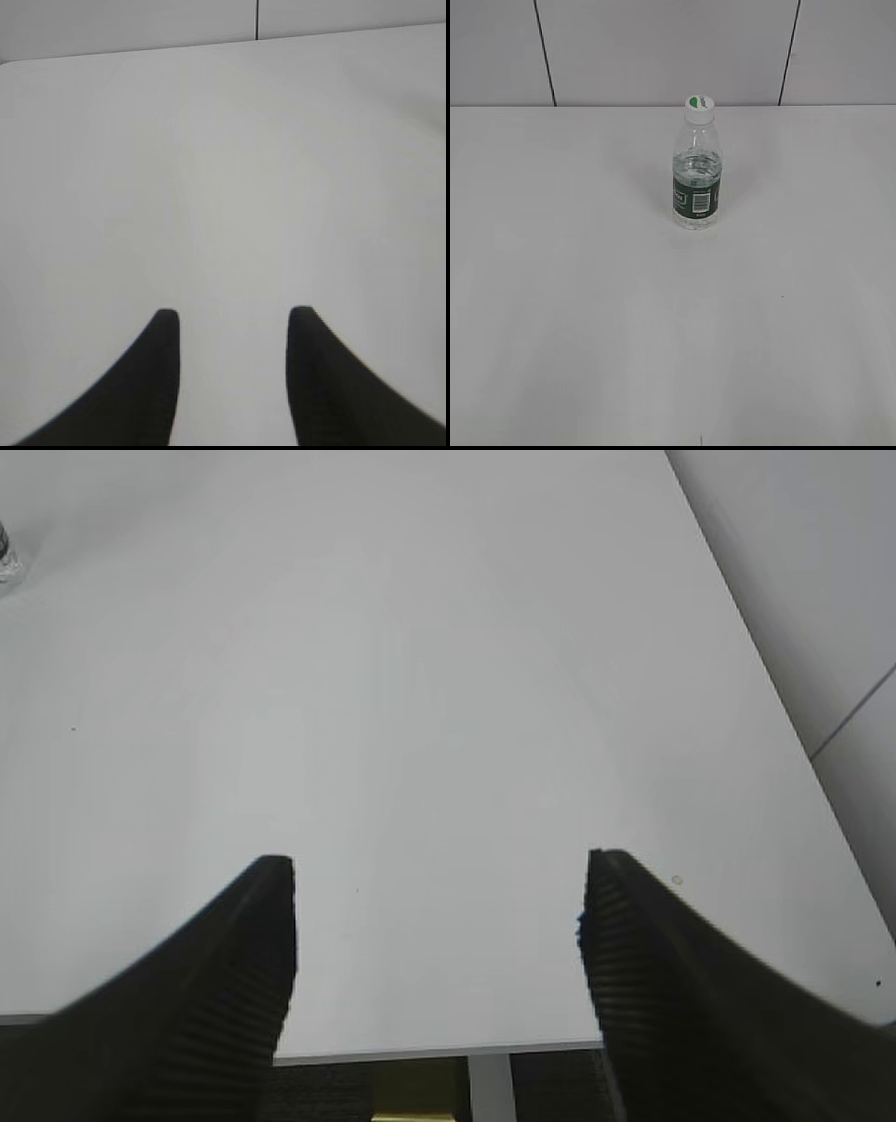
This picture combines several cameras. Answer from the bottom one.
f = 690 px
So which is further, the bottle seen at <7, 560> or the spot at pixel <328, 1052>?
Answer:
The bottle seen at <7, 560>
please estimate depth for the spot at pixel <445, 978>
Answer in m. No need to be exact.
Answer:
0.35 m
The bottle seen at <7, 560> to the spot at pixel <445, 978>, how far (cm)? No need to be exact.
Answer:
41 cm
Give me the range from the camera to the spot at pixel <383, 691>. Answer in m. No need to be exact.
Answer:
0.45 m
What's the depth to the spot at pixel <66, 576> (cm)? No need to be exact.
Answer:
48 cm
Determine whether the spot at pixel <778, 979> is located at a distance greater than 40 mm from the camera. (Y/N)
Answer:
Y
